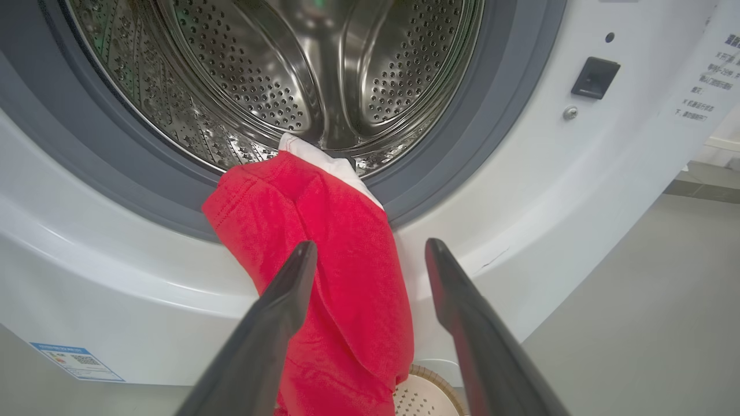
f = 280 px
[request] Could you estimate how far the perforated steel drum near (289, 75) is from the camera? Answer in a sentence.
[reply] The z-distance from the camera to the perforated steel drum near (289, 75) is 0.490 m.
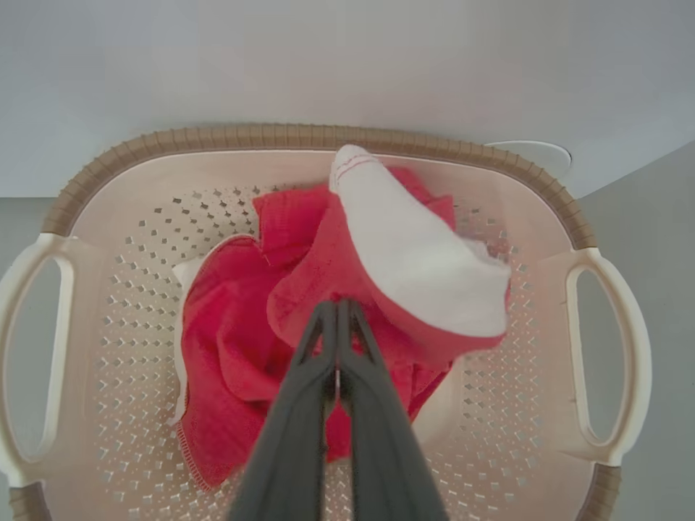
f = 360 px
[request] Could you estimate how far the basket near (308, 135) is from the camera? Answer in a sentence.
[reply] The z-distance from the camera to the basket near (308, 135) is 0.197 m.
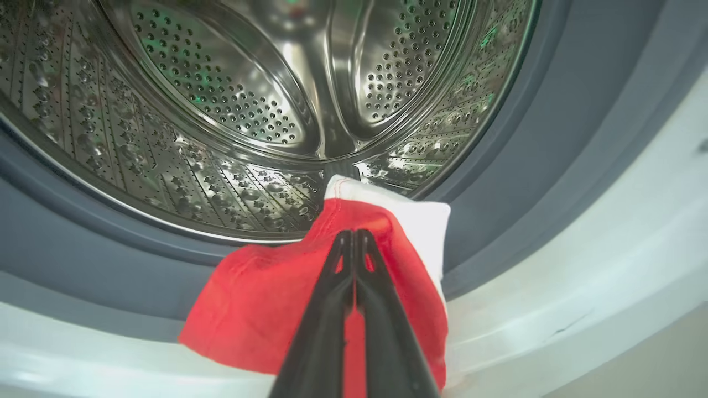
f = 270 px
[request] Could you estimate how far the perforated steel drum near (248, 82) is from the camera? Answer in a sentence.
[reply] The z-distance from the camera to the perforated steel drum near (248, 82) is 0.414 m.
